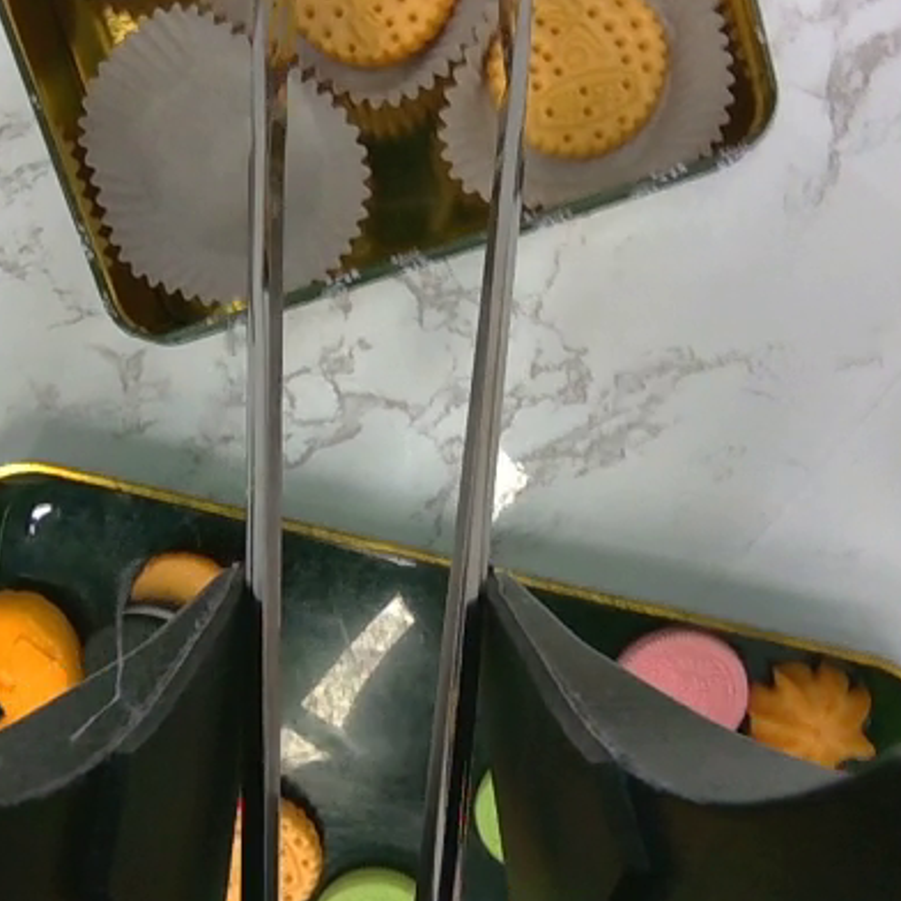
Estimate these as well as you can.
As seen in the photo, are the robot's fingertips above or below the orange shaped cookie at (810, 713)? Above.
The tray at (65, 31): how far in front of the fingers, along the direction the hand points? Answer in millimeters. 162 millimeters.
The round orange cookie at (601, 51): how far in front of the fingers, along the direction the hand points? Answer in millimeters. 159 millimeters.
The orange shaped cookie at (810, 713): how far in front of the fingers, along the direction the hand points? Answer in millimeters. 44 millimeters.
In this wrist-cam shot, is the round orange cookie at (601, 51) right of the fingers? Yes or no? Yes.
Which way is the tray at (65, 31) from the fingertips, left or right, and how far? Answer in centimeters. 8 centimeters to the left.
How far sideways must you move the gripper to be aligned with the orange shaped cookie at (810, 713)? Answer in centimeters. 14 centimeters to the right.
